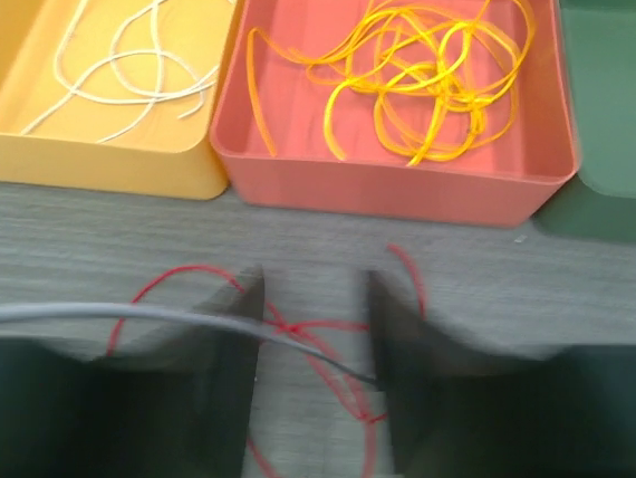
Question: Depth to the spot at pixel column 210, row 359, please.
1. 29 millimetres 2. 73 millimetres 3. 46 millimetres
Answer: 2

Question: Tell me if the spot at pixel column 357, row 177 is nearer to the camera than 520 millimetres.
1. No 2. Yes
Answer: 2

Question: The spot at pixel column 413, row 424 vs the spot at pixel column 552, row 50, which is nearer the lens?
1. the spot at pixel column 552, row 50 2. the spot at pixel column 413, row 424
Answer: 2

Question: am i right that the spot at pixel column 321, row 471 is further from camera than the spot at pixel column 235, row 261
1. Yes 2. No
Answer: 2

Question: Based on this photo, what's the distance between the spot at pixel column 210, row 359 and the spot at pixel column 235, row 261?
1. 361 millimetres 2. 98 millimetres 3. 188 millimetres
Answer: 3

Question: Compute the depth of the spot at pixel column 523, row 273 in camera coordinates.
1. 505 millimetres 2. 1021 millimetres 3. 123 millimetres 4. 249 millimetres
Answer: 4

